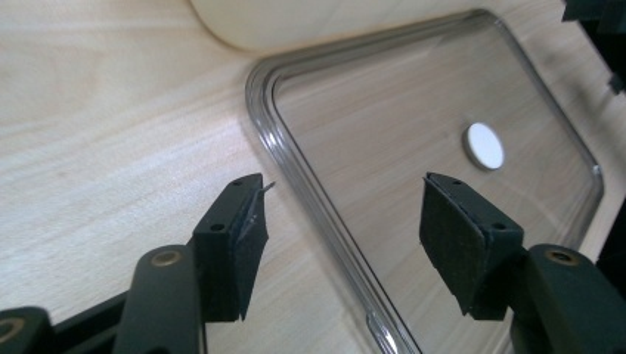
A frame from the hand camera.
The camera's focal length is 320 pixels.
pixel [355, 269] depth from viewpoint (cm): 15.4
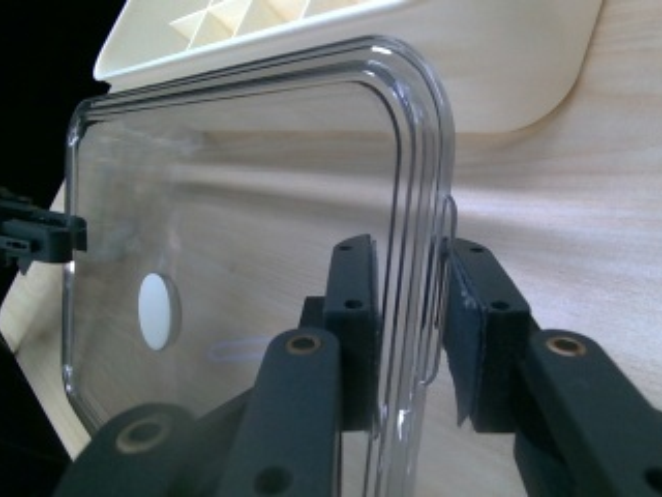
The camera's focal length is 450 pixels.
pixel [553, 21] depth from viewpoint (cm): 13.2
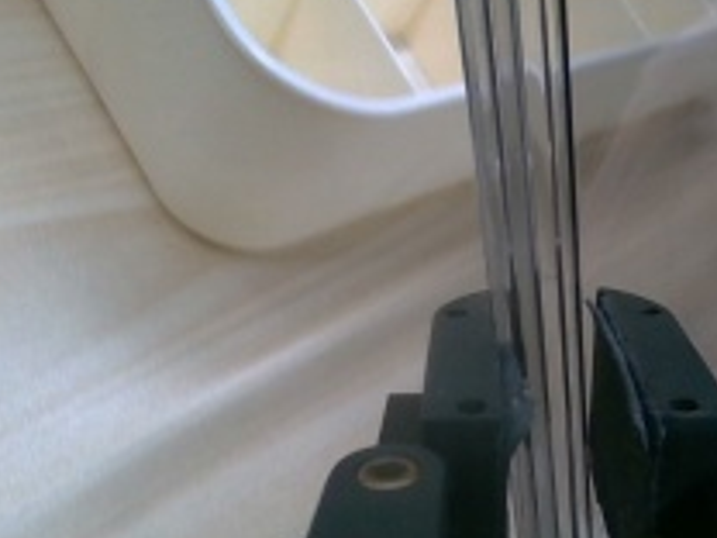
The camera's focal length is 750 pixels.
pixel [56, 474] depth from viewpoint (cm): 16.9
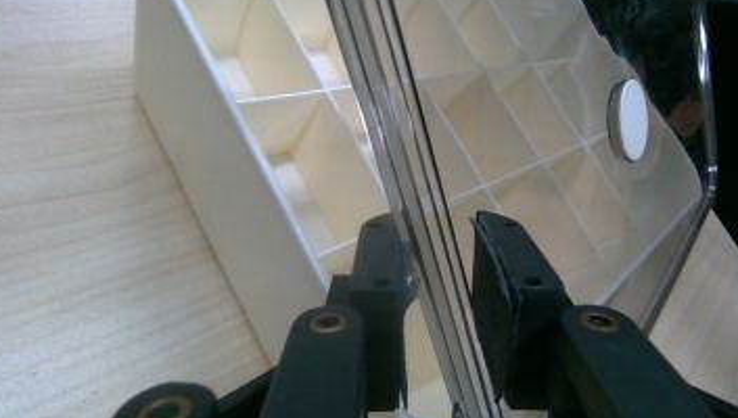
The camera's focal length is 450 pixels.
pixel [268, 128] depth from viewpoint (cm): 19.2
